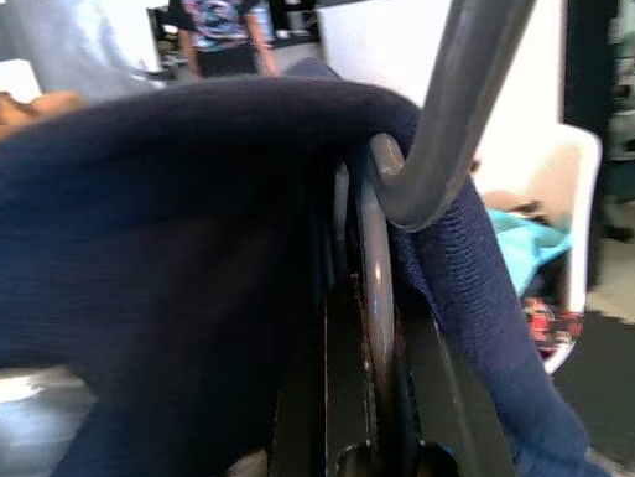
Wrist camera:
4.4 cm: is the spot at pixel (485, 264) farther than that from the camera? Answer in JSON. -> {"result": true}
